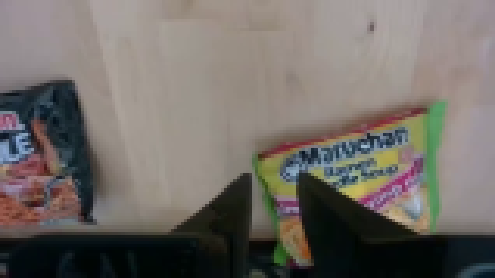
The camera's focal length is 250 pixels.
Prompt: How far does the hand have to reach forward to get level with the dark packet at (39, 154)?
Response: Approximately 0.081 meters

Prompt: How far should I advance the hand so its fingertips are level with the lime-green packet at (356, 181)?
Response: Approximately 0.067 meters

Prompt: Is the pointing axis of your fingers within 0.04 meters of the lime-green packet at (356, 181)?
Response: No

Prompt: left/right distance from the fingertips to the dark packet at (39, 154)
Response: Left by 0.175 meters

